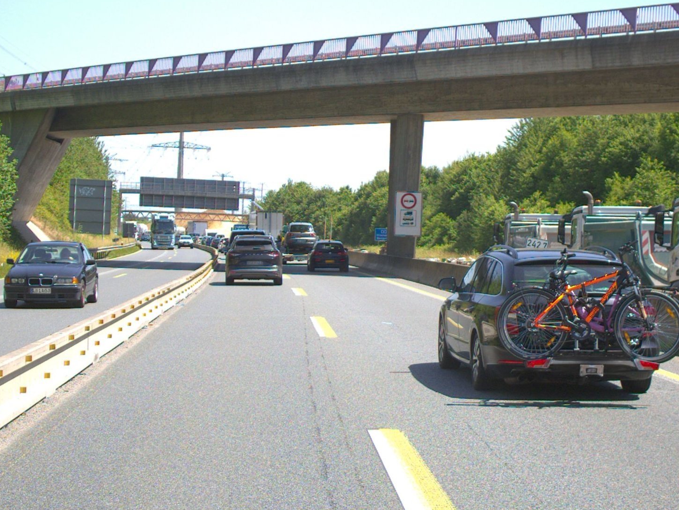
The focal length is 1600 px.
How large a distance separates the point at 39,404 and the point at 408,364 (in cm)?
691

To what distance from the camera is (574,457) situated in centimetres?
1135

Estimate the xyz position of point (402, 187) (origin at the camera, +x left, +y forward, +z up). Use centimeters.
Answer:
(-308, 7840, 328)

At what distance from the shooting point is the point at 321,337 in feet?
79.1

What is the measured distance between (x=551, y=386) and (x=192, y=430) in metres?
3.72

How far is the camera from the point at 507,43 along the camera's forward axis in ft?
210

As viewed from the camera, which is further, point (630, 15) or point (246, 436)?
point (630, 15)

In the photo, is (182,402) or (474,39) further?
(474,39)

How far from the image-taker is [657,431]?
12.9 meters

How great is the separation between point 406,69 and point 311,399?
54561mm

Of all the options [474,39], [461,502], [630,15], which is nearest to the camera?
[461,502]

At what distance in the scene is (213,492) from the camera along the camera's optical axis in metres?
9.57

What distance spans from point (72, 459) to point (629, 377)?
17.9ft

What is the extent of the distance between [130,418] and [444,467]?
3.74 m

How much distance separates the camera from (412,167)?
248 ft

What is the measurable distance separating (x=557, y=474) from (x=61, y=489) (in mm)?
3223

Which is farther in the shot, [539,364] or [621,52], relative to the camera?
[621,52]

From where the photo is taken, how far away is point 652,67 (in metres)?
62.1

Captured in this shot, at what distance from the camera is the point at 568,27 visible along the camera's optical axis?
202 feet

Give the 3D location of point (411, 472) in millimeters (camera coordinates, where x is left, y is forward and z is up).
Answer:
(-469, 10417, -1404)

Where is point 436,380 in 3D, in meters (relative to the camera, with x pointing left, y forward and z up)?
(-1.04, 17.21, -1.33)

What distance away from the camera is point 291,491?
9.55 meters

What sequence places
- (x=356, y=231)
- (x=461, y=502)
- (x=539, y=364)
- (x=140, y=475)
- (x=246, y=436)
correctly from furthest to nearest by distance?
(x=356, y=231) → (x=539, y=364) → (x=246, y=436) → (x=140, y=475) → (x=461, y=502)
